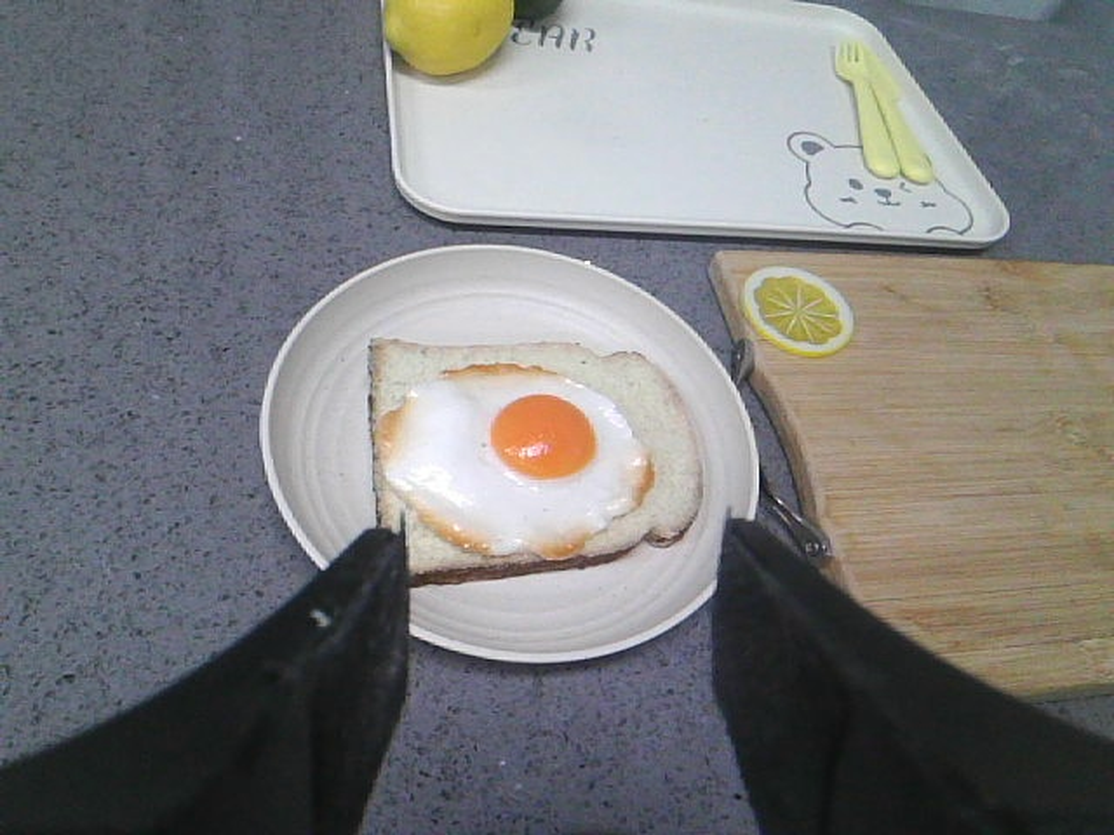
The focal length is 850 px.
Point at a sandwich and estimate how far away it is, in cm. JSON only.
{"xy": [531, 456], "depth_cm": 33.0}
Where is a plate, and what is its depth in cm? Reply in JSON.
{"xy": [331, 434], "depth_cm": 34.3}
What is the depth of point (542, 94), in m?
0.53
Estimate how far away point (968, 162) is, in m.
0.57
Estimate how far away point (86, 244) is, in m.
0.38
